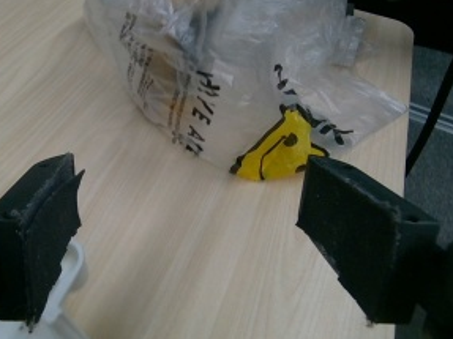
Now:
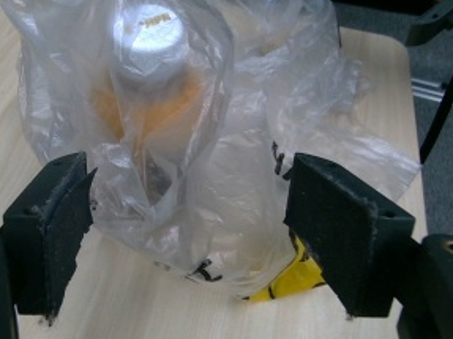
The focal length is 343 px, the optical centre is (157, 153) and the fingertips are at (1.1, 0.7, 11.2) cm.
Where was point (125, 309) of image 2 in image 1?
[137, 173]
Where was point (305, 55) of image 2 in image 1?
[314, 1]
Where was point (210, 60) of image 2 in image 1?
out of view
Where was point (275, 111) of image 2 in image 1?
[284, 44]
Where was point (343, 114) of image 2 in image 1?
[346, 68]
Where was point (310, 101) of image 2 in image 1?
[314, 42]
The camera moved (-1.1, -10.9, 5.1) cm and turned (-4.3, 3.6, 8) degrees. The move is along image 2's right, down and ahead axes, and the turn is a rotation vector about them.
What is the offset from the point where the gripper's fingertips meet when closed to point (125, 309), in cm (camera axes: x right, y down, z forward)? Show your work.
In image 1: (137, 173)
Lens distortion: small
Without the rotation = (137, 173) rotated by (4.3, -3.6, -8) degrees = (117, 151)
Shift in y = 151 - 309 = -158 px
Pixels from centre = 151 - 153 = -2 px
Depth = (focal length * move down - pixels from centre * move ahead) / shift = (343 * (-10.9) - (-2) * 5.1) / (-158) = (-3738.7 - (-10.2)) / (-158) = -3728.5 / (-158) = 23.6 cm
Right of the camera = (x - centre x) * depth / focal length = (125 - 157) * 23.6 / 343 = -2.2 cm
Down from the camera = (y - centre y) * depth / focal length = (309 - 153) * 23.6 / 343 = 10.7 cm
From the fingertips = (right, down, depth) - fingertips = (-2.2, 10.7, 23.6) - (1.1, 0.7, 11.2) = (-3.3, 10.0, 12.4) cm
Between the fingers? no
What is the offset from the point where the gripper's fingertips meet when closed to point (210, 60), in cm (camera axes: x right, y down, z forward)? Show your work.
In image 1: out of view, so can't triangulate
Depth by eye: about 13.7 cm
Right of the camera = (x - centre x) * depth / focal length = (210 - 157) * 13.7 / 343 = 2.1 cm
Down from the camera = (y - centre y) * depth / focal length = (60 - 153) * 13.7 / 343 = -3.7 cm
From the fingertips = (right, down, depth) - fingertips = (2.1, -3.7, 13.7) - (1.1, 0.7, 11.2) = (1.0, -4.4, 2.5) cm
Between the fingers? no
